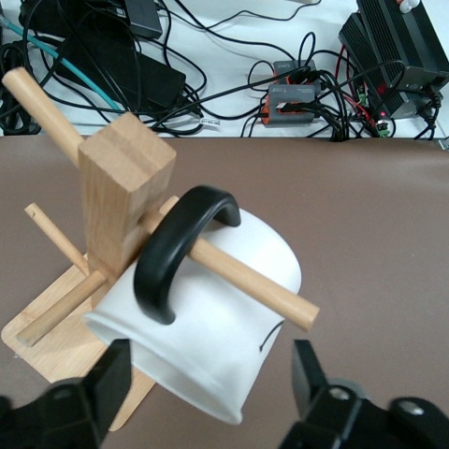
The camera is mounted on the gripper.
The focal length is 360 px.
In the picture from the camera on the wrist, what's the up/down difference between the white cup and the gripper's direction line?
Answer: up: 0.6 centimeters
